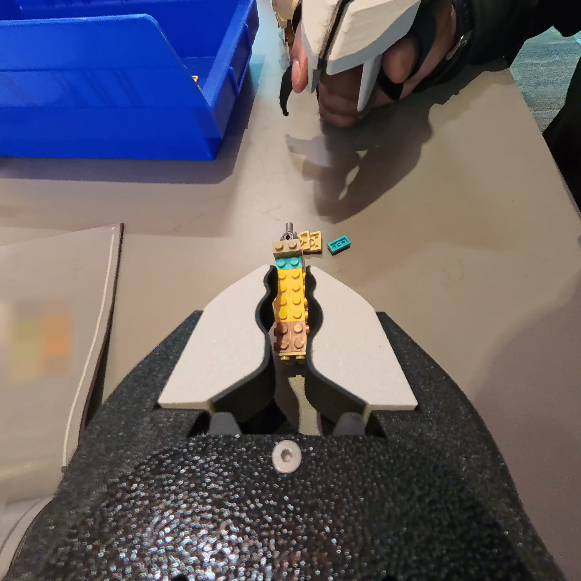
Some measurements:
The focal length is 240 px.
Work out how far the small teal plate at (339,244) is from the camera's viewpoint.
around 0.182 meters

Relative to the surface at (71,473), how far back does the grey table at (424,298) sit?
around 0.115 meters

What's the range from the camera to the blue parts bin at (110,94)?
around 0.180 meters

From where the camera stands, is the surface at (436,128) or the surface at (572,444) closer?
the surface at (572,444)

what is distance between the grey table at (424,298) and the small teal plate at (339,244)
around 0.069 meters

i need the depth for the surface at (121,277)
around 0.188 meters

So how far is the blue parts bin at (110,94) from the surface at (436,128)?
around 0.277 meters

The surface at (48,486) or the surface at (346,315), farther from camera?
the surface at (48,486)

